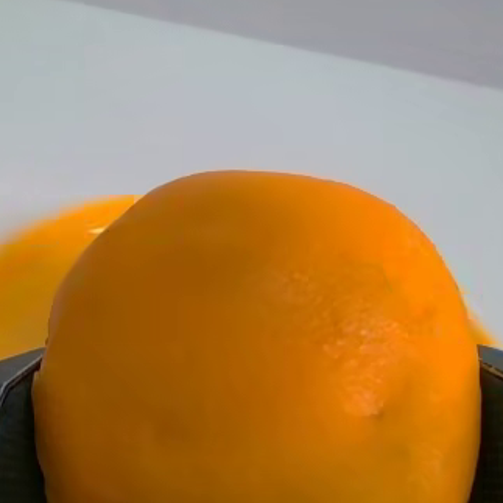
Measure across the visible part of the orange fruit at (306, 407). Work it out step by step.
Physical size ≈ 5.6 cm
Edge pixels: (35, 407), (478, 407)
Size in pixels = 478 − 35 = 443 px
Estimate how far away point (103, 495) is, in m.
0.071
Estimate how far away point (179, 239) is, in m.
0.077
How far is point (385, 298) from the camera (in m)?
0.073
